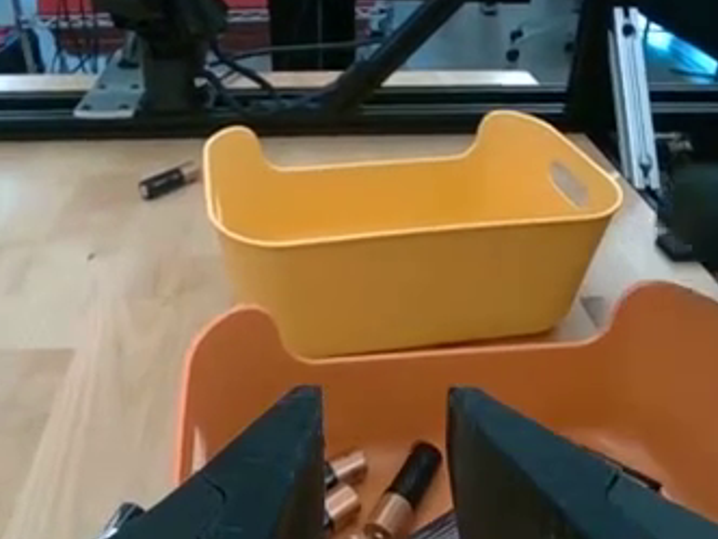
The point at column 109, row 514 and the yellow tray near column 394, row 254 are 6in apart.
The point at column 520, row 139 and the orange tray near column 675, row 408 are 8in apart.
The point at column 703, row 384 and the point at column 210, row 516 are 10in apart.
